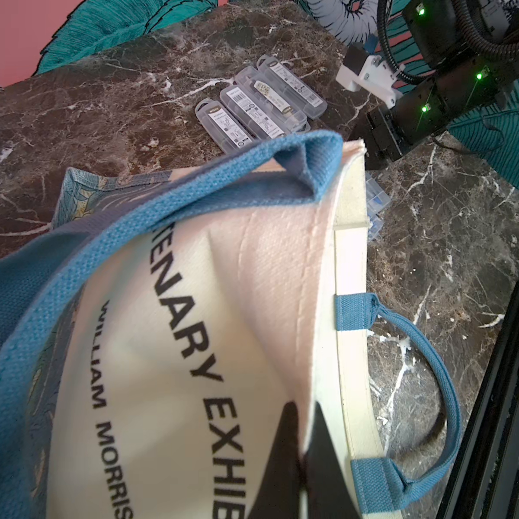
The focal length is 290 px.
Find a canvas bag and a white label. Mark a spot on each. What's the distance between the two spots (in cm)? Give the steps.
Canvas bag: at (261, 235), depth: about 10.2 cm
White label: at (279, 69), depth: about 50.9 cm
Offset across the image: about 29.3 cm
Depth offset = 50.9 - 10.2 = 40.7 cm
Total distance = sqrt(offset across the image^2 + depth offset^2) = sqrt(29.3^2 + 40.7^2) = 50.1 cm
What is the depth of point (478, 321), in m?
0.43
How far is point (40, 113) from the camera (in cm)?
37.9
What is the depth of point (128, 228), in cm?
10.7
